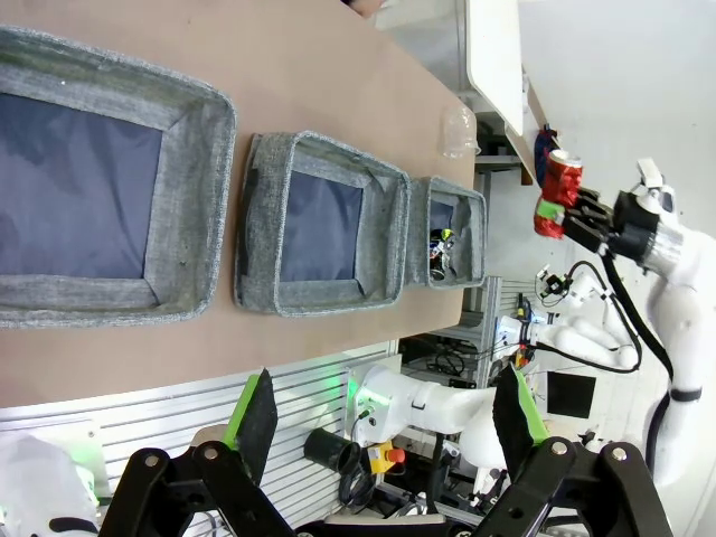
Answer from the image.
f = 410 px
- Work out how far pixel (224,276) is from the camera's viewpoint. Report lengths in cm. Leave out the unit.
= 48.2
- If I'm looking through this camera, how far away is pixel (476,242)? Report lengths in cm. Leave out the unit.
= 95.6
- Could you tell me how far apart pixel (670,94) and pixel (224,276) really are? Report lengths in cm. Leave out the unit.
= 310.9
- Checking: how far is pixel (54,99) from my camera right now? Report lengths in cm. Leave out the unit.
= 27.4
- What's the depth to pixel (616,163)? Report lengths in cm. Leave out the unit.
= 287.5
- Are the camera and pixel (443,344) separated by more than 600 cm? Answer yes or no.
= No
